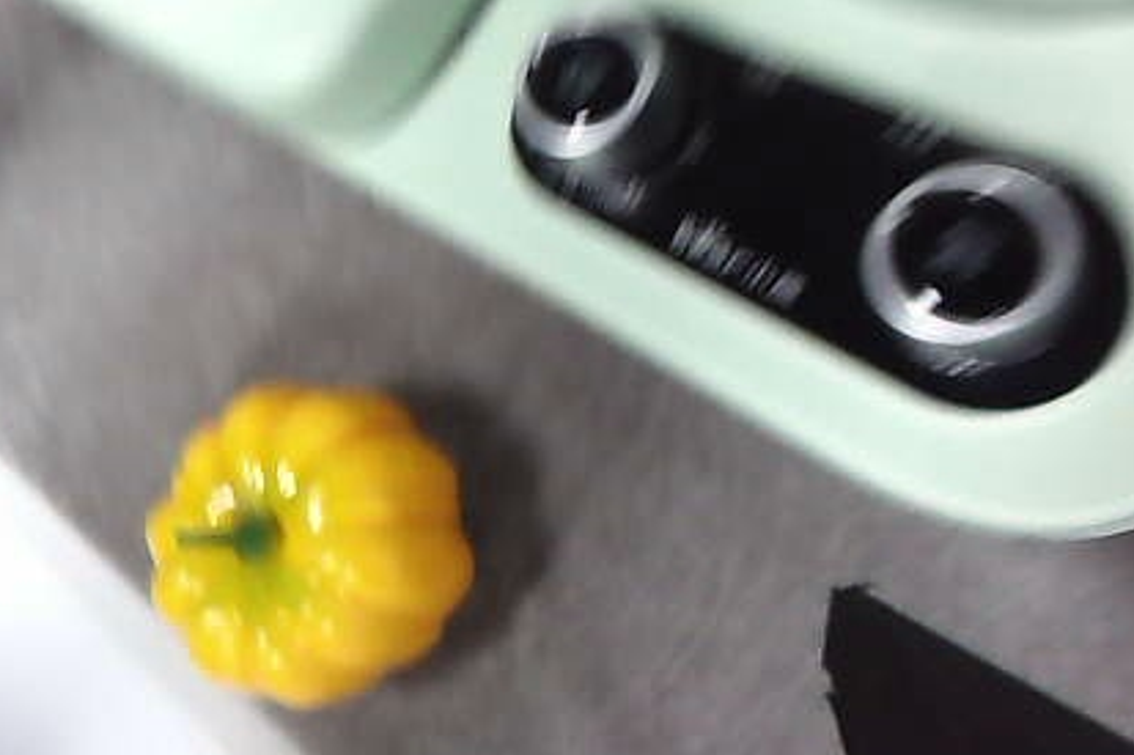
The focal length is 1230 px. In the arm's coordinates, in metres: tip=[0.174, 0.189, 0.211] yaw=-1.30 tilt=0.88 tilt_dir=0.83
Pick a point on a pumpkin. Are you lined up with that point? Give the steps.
Pumpkin: at (306, 542)
Spot straight below the gripper: (845, 719)
Offset right in the picture ≈ -0.106 m
Offset up in the picture ≈ 0.039 m
Picture right, in the arm's axes = (cos(yaw), sin(yaw)) = (cos(-1.30), sin(-1.30)) = (0.267, -0.964)
Picture up, in the arm's axes = (-sin(yaw), cos(yaw)) = (0.964, 0.267)
Move = offset right * picture right + offset up * picture up = -0.106 * (0.267, -0.964) + 0.039 * (0.964, 0.267) = (0.009, 0.113) m
New position = tip + move = (0.174, 0.189) + (0.009, 0.113) = (0.183, 0.302) m
Length of the move = sqrt(0.009^2 + 0.113^2) = 0.113 m
Lined up (within 0.02 m)? 0.113 >= 0.02, so no
